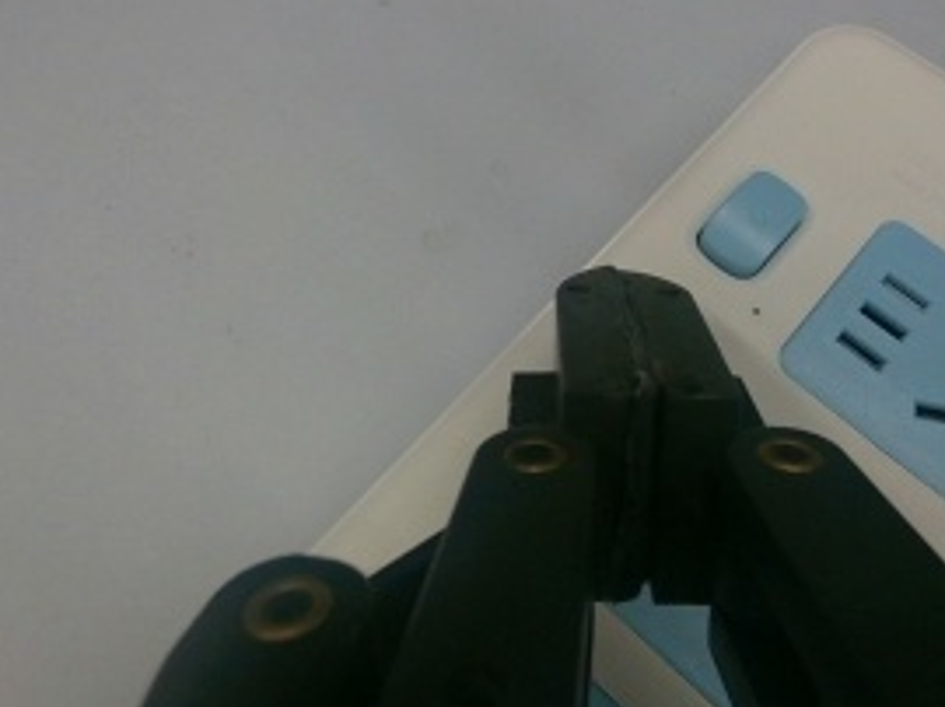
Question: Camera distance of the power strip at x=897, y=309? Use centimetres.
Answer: The camera is 11.5 cm from the power strip at x=897, y=309.

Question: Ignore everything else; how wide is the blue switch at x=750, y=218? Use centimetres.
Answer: Probably around 1.1 cm.

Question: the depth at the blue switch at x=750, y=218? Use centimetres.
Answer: It's about 12.0 cm away.

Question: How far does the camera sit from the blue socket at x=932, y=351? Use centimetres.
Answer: Roughly 11.3 cm.

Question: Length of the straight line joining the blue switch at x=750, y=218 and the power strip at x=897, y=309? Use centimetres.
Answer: Close to 2.6 cm.

